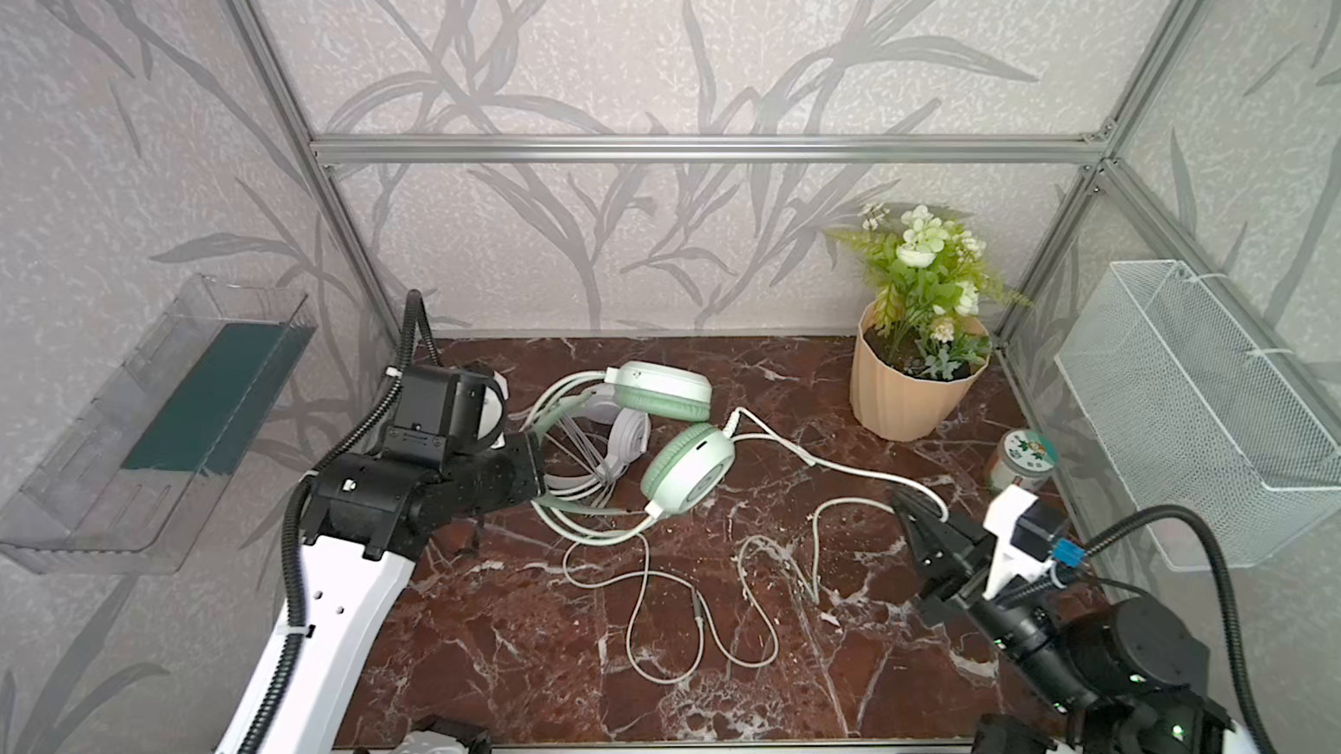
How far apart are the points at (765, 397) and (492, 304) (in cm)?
54.8
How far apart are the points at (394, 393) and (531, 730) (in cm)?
51.7
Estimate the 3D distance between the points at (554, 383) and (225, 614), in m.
0.544
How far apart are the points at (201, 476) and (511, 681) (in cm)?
44.5
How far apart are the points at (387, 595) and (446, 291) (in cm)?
85.8
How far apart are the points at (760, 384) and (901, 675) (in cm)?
52.4
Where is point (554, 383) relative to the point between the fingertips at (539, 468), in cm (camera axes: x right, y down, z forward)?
2.1, -9.5, -2.6
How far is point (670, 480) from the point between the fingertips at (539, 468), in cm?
18.0
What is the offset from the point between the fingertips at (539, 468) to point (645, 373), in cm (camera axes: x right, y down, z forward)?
12.2, -10.3, -8.7
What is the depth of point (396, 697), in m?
0.826
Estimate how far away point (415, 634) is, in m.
0.873
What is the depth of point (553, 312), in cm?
124.5
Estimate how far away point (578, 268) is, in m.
1.167
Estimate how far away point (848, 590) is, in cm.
91.7
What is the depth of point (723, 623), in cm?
88.3
